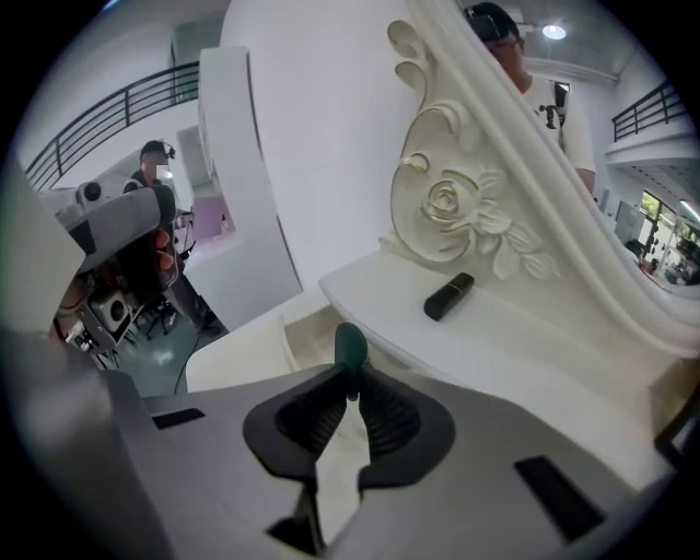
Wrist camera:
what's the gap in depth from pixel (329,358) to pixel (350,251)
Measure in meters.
0.242 m.
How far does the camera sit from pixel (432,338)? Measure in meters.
0.139 m.
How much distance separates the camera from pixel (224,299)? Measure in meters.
0.899 m.
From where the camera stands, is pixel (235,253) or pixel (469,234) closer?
Pixel (469,234).
